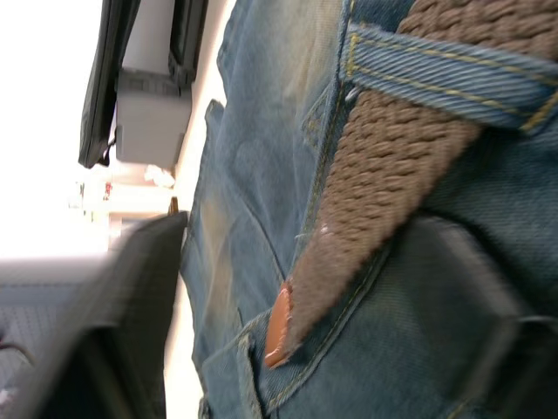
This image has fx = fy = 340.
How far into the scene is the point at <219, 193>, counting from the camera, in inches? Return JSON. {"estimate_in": 11.6}
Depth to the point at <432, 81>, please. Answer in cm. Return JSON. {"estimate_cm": 7.2}
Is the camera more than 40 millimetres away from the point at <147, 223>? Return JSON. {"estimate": true}
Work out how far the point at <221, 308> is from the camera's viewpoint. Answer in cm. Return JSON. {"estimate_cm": 29.3}
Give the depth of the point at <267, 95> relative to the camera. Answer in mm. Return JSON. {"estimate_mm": 209}
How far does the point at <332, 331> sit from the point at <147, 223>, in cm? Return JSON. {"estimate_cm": 7.4}
